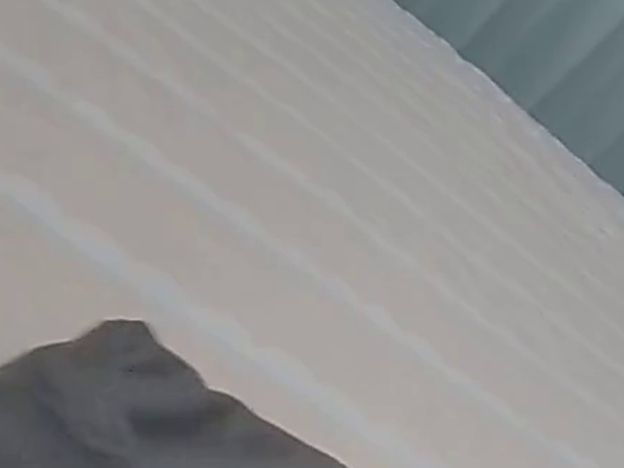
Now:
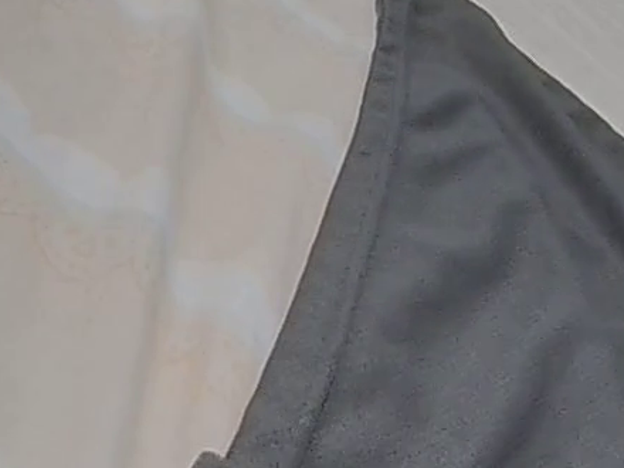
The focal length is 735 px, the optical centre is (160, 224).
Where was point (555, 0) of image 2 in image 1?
[124, 54]
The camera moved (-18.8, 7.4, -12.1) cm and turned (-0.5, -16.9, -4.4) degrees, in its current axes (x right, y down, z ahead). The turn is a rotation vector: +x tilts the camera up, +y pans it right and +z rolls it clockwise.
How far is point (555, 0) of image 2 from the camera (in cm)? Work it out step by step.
Match in image 1: (124, 54)
Lens distortion: too large to triangulate
Depth by eye ≈ 47.7 cm
